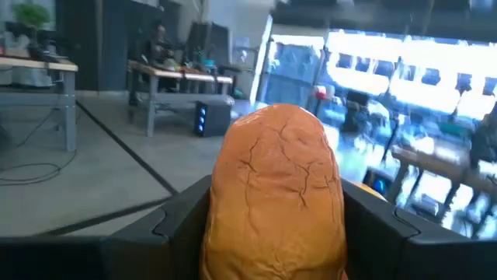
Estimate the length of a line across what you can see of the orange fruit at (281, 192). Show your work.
Real span ~ 4.2 cm
Opposite edges: (210, 192), (342, 192)
Span in the image = 342 - 210 = 132 px
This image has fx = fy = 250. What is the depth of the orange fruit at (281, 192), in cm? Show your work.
Depth = focal length * real span / span in the image = 250 * 4.2 / 132 = 8.0 cm
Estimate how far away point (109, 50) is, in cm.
406.5
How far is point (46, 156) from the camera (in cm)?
216.6
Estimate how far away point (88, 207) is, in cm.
168.1
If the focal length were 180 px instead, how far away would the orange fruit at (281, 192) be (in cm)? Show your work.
Depth = focal length * real span / span in the image = 180 * 4.2 / 132 = 5.7 cm
